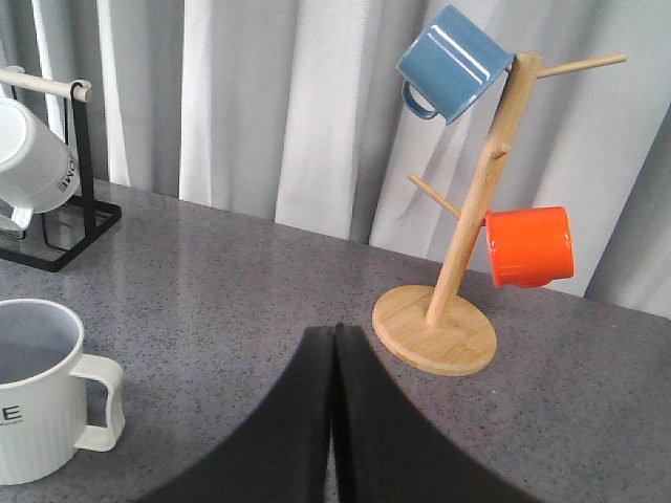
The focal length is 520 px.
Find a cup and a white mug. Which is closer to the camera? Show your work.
Cup: pixel (31, 387), depth ≈ 30.5 cm
White mug: pixel (38, 165), depth ≈ 47.2 cm
Depths: 30.5 < 47.2
Answer: cup
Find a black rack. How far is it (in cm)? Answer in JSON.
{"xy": [85, 217], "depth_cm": 57.7}
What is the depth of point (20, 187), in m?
0.47
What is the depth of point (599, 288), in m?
0.67
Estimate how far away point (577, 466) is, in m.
0.43
